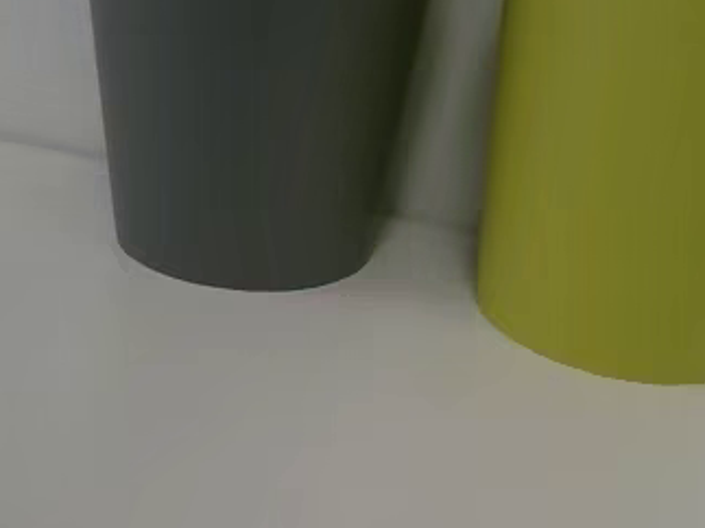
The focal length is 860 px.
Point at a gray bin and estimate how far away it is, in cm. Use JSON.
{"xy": [258, 27], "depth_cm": 39.6}
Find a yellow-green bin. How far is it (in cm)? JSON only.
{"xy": [673, 94], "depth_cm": 36.0}
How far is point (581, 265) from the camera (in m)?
0.41
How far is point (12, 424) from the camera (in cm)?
33.6
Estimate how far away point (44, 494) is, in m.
0.30
